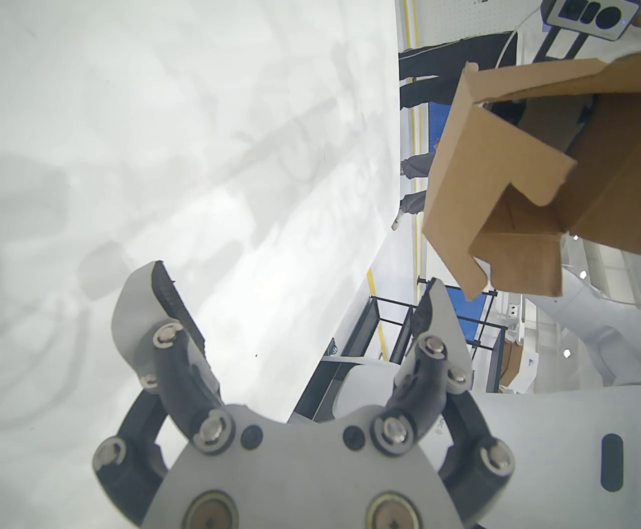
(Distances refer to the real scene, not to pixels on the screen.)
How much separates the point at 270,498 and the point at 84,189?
162 millimetres

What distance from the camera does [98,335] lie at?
138 mm

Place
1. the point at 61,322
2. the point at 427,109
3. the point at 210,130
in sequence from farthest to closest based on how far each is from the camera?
the point at 427,109 > the point at 210,130 > the point at 61,322

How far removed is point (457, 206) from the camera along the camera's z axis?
14.6 cm

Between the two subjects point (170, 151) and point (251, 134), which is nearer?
point (170, 151)

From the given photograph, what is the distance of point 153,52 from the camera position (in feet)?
0.44

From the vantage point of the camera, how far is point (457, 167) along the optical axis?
0.13m

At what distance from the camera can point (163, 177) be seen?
0.511 feet

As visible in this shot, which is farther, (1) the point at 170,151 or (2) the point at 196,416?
(1) the point at 170,151

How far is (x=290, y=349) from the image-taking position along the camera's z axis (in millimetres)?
331

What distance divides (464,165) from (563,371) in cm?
503.8

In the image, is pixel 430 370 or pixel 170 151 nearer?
pixel 430 370

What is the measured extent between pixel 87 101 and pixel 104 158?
2.9 centimetres

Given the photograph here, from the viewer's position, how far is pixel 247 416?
60 mm

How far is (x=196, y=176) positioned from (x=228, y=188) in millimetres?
30

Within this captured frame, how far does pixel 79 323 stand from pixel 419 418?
0.17 metres

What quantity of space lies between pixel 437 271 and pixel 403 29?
2.97 m

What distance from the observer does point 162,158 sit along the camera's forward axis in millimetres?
153

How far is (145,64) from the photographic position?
13.4 cm

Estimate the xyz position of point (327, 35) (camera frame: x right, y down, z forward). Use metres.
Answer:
(0.025, -0.276, 0.269)

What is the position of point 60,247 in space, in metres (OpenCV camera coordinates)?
(-0.128, -0.011, 0.117)

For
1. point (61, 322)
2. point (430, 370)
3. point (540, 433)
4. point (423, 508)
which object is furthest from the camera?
point (540, 433)

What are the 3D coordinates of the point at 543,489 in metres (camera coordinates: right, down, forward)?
(0.306, 0.285, 0.264)
